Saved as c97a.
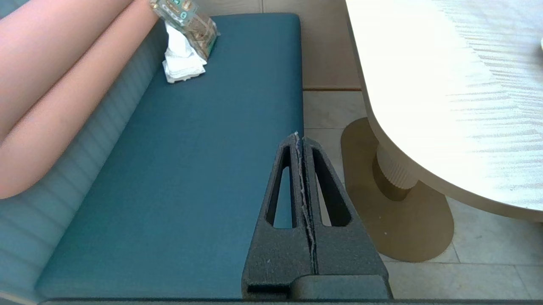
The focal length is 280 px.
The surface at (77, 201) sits 58.9 cm from the camera.
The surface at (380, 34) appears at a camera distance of 49.0 cm.
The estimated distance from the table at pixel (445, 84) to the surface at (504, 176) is 15.9 cm.
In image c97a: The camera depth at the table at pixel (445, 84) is 38.8 cm.
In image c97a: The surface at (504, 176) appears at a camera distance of 28.4 cm.
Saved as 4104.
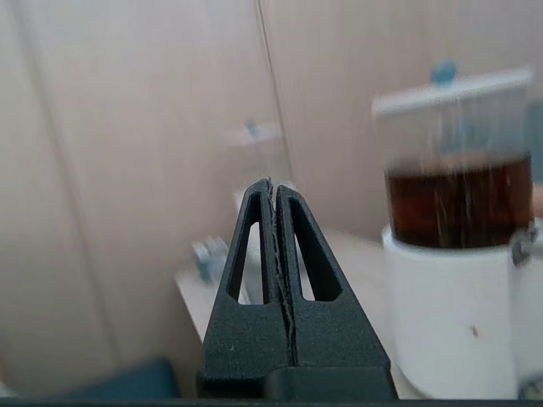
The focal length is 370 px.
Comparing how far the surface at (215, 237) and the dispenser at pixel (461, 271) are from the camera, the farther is the surface at (215, 237).
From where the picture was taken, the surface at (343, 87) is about 160.0 cm away.
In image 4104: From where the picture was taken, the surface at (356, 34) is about 161.1 cm away.
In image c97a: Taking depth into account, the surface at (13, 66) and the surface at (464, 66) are 69.2 cm apart.
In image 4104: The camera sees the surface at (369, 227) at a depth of 171.3 cm.
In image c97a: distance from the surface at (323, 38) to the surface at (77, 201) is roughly 119.1 cm
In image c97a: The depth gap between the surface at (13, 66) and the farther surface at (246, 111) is 34.0 cm.
